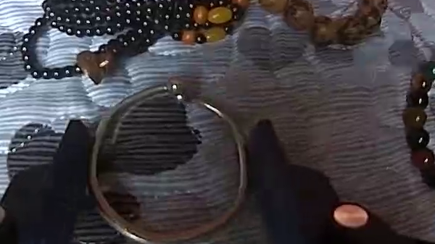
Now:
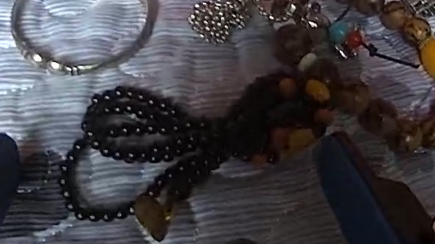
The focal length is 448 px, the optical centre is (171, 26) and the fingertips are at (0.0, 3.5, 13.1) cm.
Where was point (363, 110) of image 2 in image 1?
[282, 8]
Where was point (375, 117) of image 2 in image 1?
[291, 11]
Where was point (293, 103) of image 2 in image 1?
out of view
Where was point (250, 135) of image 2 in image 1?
[178, 13]
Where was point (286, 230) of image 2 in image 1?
[210, 94]
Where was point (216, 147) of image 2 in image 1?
[149, 20]
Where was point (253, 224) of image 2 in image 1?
[181, 87]
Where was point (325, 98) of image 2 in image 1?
out of view
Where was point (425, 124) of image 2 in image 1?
[342, 21]
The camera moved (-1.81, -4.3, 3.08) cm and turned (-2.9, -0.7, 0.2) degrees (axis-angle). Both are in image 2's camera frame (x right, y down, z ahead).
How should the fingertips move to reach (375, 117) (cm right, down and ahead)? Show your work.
Match in image 1: (291, 11)
Lens distortion: large, but it has little effect on this depth
Without the rotation = (291, 11) rotated by (2.9, 0.7, -0.2) degrees = (297, -12)
Disparity in y = -12 - 117 = -129 px
Pixels from centre = -12 - 26 = -38 px
Depth = (focal length * move down - pixels from centre * move ahead) / disparity = (448 * (-4.3) - (-38) * 3.08) / (-129) = (-1926.4 - (-117.04)) / (-129) = -1809.36 / (-129) = 14.0 cm
Right of the camera ≈ 7.0 cm
Down from the camera ≈ 3.1 cm
Offset = (right, down, depth) - fingertips = (7.0, 3.1, 14.0) - (0.0, 3.5, 13.1) = (7.0, -0.4, 0.9) cm
Between the fingers? no
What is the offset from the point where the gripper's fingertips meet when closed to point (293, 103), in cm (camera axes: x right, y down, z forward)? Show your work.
Match in image 1: out of view, so can't triangulate
Depth by eye ≈ 12.4 cm
Right of the camera = (x - centre x) * depth / focal length = (293 - 171) * 12.4 / 448 = 3.4 cm
Down from the camera = (y - centre y) * depth / focal length = (103 - 26) * 12.4 / 448 = 2.1 cm
Offset = (right, down, depth) - fingertips = (3.4, 2.1, 12.4) - (0.0, 3.5, 13.1) = (3.4, -1.4, -0.7) cm
Between the fingers? maybe
